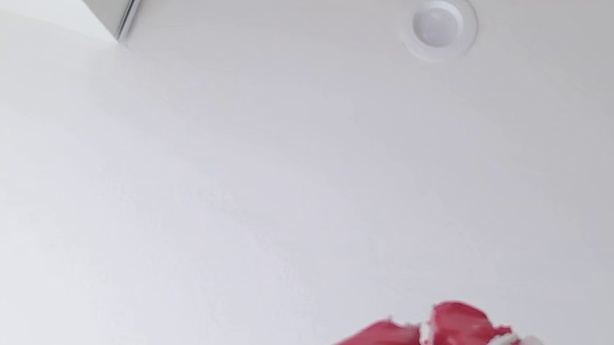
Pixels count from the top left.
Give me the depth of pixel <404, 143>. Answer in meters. 0.689
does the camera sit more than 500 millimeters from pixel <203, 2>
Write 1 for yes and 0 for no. 1
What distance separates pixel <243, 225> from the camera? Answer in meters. 0.696
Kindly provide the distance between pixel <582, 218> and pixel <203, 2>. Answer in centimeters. 37.1
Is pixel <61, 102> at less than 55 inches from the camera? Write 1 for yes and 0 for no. 1
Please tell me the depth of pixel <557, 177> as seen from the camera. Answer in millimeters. 666
